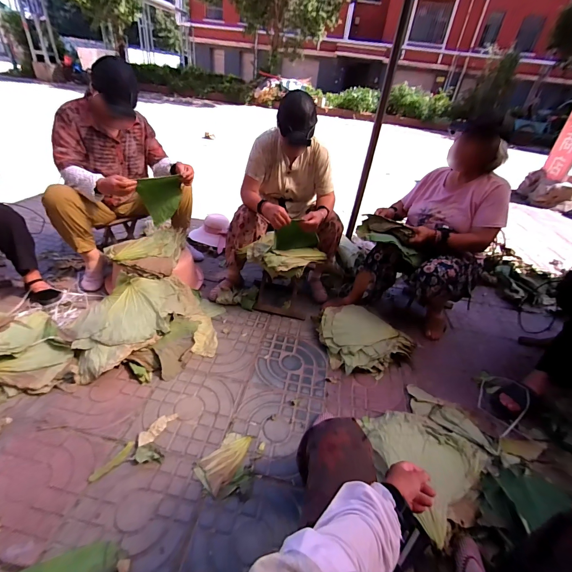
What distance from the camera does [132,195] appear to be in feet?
5.320

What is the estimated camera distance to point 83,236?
1415 mm

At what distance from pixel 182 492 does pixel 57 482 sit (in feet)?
1.080

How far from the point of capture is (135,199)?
5.399ft

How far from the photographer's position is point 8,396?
101.5 cm

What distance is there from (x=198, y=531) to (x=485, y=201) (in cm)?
149.7

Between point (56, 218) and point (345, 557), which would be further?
point (56, 218)

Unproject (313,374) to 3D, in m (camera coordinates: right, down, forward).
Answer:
(0.111, 0.358, 1.251)

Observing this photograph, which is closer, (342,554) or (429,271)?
(342,554)

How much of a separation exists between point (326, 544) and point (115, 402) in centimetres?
89.5

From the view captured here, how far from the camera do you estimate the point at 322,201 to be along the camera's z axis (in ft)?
5.042

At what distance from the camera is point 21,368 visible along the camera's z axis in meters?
1.081

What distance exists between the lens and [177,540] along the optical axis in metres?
0.753

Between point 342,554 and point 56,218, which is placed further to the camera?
point 56,218

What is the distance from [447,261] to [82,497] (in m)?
1.447

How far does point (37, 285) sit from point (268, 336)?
105.7 centimetres

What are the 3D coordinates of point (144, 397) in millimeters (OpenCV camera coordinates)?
(-483, 380, 1051)

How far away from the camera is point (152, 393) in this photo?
1.066 meters

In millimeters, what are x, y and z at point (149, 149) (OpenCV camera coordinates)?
(-704, -702, 1590)

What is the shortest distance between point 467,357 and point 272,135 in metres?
1.332

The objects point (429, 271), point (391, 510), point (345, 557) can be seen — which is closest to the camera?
point (345, 557)

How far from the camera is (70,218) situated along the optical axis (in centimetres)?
135.2

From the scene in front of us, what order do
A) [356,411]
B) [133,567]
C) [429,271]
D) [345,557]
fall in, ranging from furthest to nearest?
[429,271] → [356,411] → [133,567] → [345,557]
